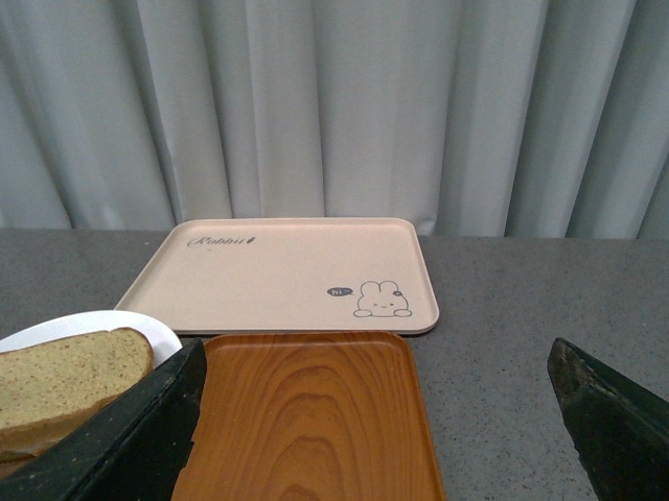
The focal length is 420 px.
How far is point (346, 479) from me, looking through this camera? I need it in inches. 12.5 in
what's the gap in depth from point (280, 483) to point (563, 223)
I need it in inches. 13.4 in
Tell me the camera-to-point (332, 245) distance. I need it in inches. 24.6 in
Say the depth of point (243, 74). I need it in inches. 21.9 in
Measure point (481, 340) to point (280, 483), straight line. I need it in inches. 10.1 in
